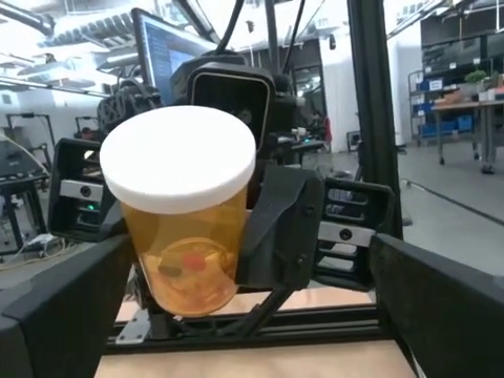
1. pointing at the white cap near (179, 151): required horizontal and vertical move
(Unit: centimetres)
Left by 2.2 centimeters and up by 3.2 centimeters.
